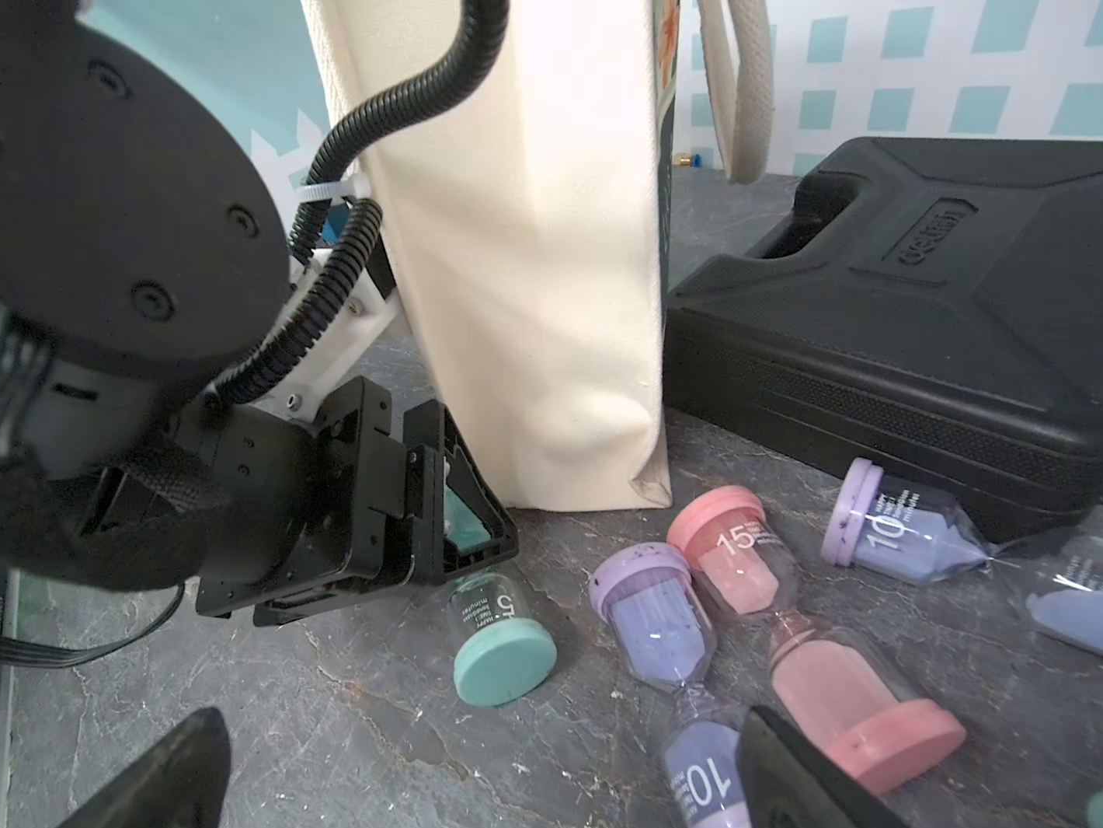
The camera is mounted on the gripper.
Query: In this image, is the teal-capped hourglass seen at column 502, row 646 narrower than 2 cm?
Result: no
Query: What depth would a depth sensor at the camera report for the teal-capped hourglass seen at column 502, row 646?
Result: 20.4 cm
